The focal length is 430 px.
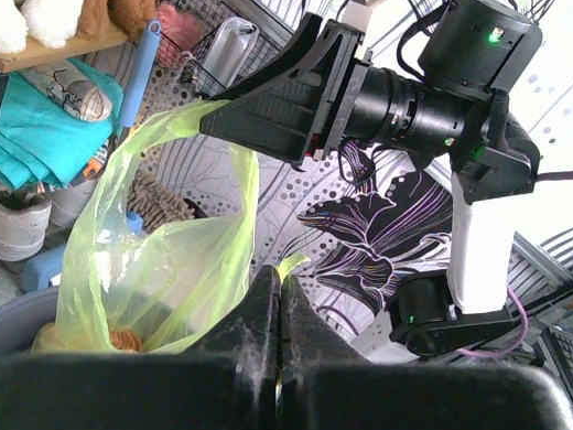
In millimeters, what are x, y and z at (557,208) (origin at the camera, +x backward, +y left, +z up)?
(-762, -485, 11)

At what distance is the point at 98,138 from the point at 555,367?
2.864 ft

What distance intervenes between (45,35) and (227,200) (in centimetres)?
58.5

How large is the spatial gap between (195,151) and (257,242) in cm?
25.7

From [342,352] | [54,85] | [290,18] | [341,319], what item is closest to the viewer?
[342,352]

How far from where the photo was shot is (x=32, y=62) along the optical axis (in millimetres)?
449

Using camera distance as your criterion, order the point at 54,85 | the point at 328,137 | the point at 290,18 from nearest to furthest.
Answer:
the point at 328,137, the point at 54,85, the point at 290,18

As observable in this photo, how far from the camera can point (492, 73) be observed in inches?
11.96

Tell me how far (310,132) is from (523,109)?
0.586 metres

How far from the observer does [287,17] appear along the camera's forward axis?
0.782m

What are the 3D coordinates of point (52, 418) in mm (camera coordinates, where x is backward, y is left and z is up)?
(-31, 17, -15)

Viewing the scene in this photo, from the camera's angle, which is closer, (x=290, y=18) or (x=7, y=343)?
(x=7, y=343)

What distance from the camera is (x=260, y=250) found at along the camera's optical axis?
1.044 meters

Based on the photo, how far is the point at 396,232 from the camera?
35.36 inches

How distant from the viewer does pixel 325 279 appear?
1.014 metres

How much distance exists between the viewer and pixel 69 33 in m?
0.485

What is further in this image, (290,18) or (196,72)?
(290,18)

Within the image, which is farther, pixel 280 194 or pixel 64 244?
pixel 280 194

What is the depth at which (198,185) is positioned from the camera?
1022 millimetres

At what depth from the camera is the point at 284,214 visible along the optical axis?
0.976m

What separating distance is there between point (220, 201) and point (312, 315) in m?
0.936

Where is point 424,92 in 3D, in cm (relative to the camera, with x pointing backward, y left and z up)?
(-31.2, -10.0, 8.9)

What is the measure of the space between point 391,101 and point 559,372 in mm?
724
